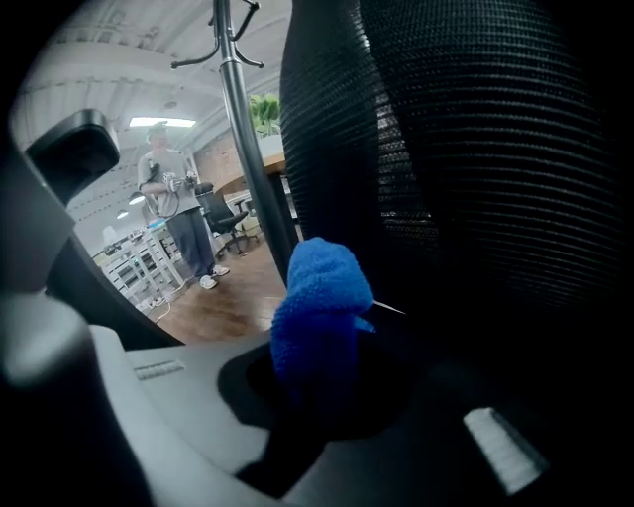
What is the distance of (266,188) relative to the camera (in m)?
0.294

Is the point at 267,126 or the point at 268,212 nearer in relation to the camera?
the point at 268,212

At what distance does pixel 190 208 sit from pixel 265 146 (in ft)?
3.895

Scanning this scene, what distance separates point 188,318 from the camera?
894 millimetres

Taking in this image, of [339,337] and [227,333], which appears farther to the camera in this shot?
[227,333]

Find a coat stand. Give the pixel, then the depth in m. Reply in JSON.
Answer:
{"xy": [243, 148], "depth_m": 0.246}

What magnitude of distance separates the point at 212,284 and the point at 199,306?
267 millimetres

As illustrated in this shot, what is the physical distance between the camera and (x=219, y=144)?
242.6 centimetres

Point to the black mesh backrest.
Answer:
[475, 148]

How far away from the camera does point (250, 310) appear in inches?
35.50

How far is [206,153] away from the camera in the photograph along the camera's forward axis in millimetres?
2569

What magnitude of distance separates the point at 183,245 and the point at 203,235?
21.3cm

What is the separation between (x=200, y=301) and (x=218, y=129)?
3.397 metres

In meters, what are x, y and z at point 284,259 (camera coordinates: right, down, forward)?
(-0.084, 0.023, 0.366)

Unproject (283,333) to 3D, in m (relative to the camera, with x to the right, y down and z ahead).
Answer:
(-0.016, 0.039, 0.064)

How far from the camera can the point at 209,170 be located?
8.927 feet

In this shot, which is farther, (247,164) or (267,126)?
(267,126)

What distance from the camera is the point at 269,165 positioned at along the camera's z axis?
0.377 metres

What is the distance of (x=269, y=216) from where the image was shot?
0.317 meters

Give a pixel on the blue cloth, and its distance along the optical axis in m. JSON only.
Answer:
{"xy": [319, 308], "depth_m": 0.065}
